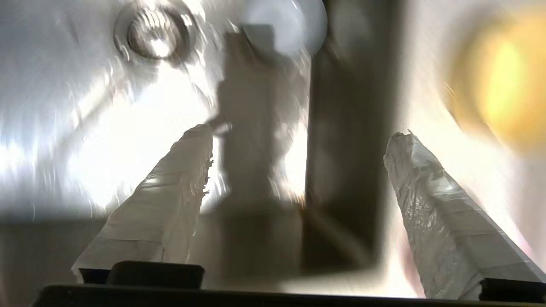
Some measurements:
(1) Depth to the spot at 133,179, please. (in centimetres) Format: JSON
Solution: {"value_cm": 41.8}
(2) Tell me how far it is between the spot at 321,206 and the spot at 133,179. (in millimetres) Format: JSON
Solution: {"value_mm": 294}
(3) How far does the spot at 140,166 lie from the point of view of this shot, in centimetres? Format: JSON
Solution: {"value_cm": 41.8}
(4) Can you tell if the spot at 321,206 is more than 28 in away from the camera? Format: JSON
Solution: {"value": false}
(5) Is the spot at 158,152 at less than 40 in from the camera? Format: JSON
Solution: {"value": true}
